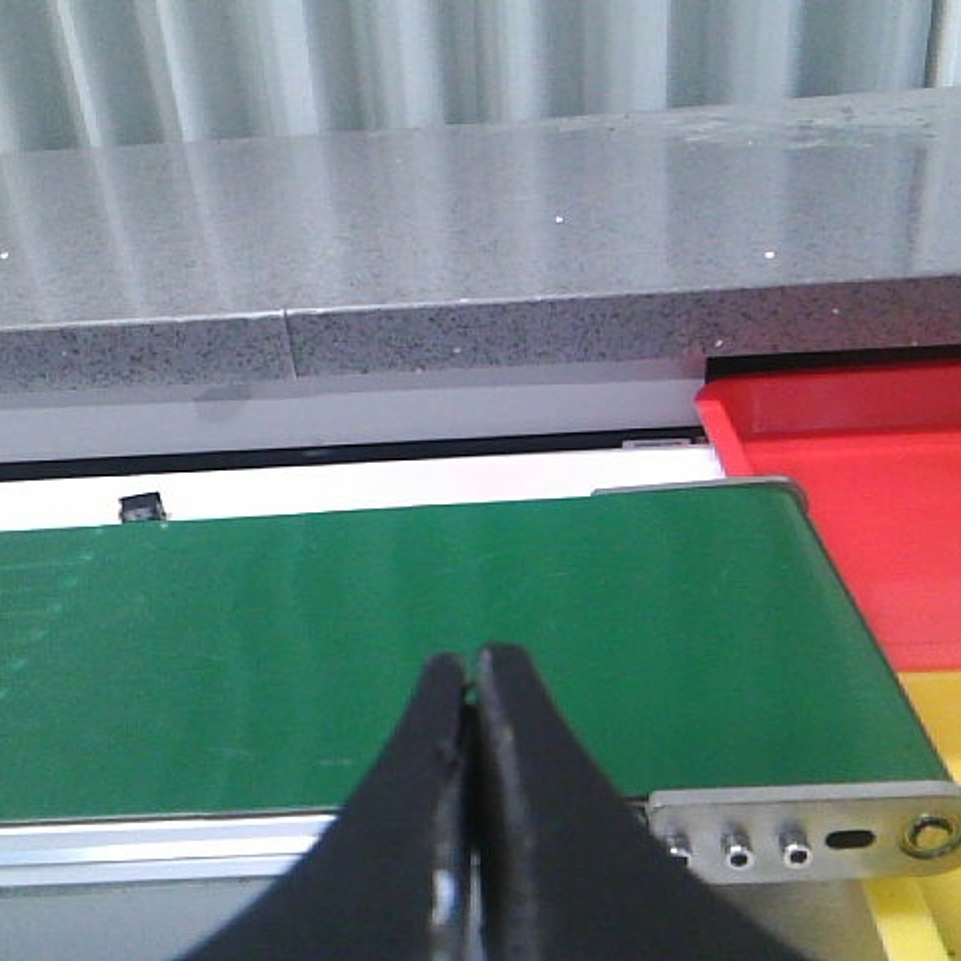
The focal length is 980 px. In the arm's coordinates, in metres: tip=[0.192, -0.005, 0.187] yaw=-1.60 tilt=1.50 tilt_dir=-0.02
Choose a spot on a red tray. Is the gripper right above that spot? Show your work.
Red tray: at (957, 511)
Going straight down, the gripper lands: below the image
Gap right in the image ≈ 0.207 m
Gap up in the image ≈ 0.325 m
Image right, in the arm's axes = (cos(yaw), sin(yaw)) = (cos(-1.60), sin(-1.60)) = (-0.029, -1.000)
Image up, in the arm's axes = (-sin(yaw), cos(yaw)) = (1.000, -0.029)
Move = gap right × image right + gap up × image up = 0.207 × (-0.029, -1.000) + 0.325 × (1.000, -0.029) = (0.319, -0.216) m
New position = tip + move = (0.192, -0.005) + (0.319, -0.216) = (0.511, -0.221) m
Length of the move = √(0.319² + (-0.216)²) = 0.385 m
Lined up (within 0.02 m)? 0.385 ≥ 0.02, so no
